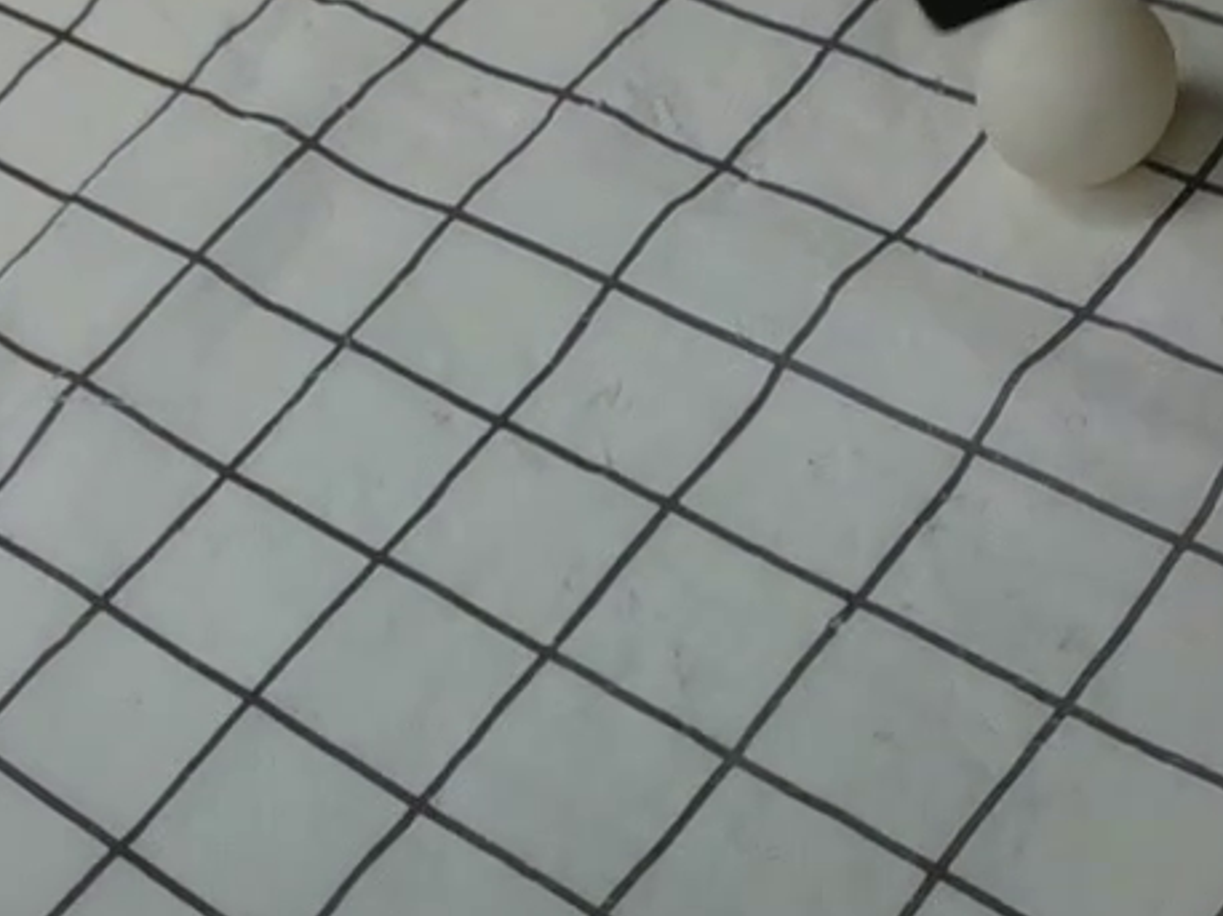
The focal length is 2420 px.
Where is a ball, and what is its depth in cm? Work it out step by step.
Position in the image: (1072, 81)
Edge pixels: (987, 133), (1168, 35)
Span in pixels = √((1168 - 987)² + (133 - 35)²) = 206 px
Real span ≈ 4.0 cm
Depth = focal length · real span / span in pixels = 2420 · 4.0 / 206 = 47.0 cm
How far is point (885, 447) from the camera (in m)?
0.48
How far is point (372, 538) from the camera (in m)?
0.51
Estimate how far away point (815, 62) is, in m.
0.55
